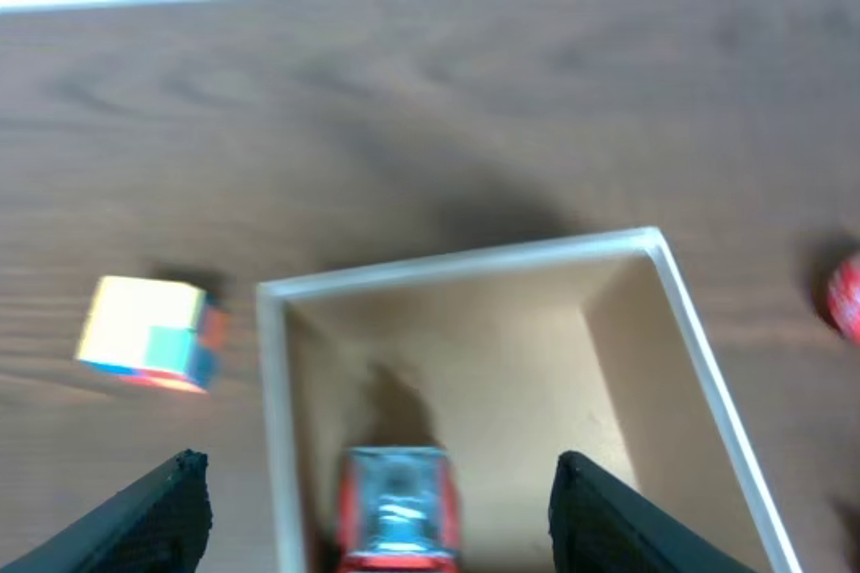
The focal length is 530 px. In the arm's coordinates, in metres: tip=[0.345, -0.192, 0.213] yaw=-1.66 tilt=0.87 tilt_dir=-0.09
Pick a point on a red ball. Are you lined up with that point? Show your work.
Red ball: pixel (859, 288)
Spot straight below the gripper: (365, 508)
Error right in the image ≈ 0.277 m
Error up in the image ≈ 0.118 m
Image right, in the arm's axes = (cos(yaw), sin(yaw)) = (cos(-1.66), sin(-1.66)) = (-0.089, -0.996)
Image up, in the arm's axes = (-sin(yaw), cos(yaw)) = (0.996, -0.089)
Move = error right × image right + error up × image up = 0.277 × (-0.089, -0.996) + 0.118 × (0.996, -0.089) = (0.093, -0.286) m
Goal = tip + move = (0.345, -0.192) + (0.093, -0.286) = (0.438, -0.478) m
Length of the move = √(0.093² + (-0.286)²) = 0.301 m
Lined up (within 0.02 m)? 0.301 ≥ 0.02, so no
